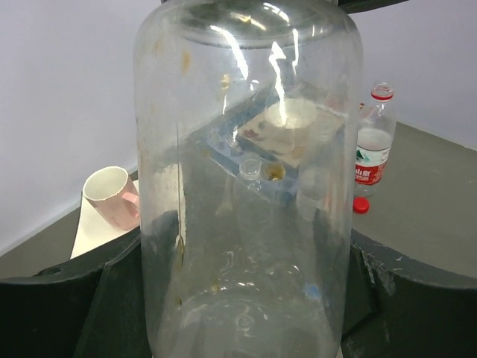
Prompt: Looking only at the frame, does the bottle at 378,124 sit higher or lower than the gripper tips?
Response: higher

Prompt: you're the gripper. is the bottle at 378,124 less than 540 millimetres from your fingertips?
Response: yep

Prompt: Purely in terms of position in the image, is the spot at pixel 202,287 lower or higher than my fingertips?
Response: lower

